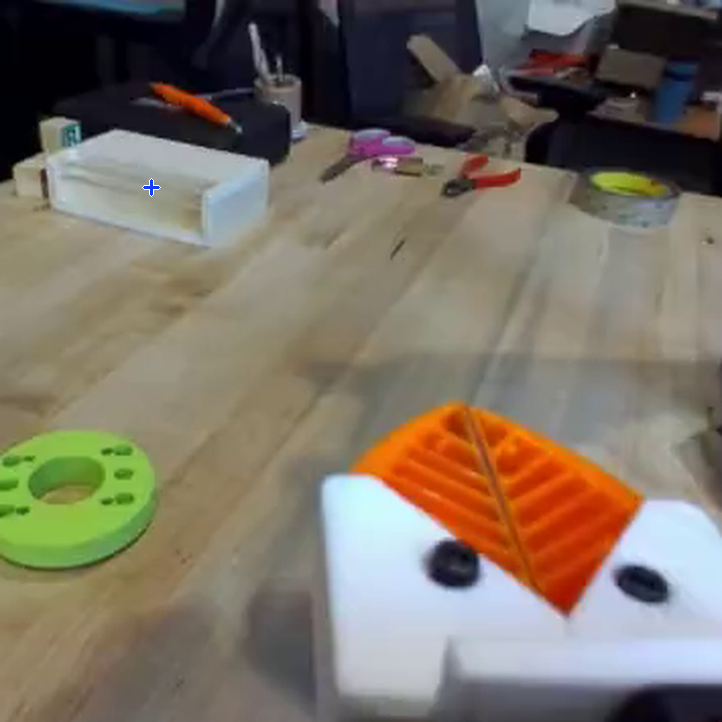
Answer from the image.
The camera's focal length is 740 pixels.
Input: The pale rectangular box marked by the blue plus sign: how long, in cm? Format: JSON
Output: {"answer_cm": 21.4}
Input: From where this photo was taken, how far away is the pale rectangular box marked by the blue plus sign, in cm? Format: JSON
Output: {"answer_cm": 68.1}
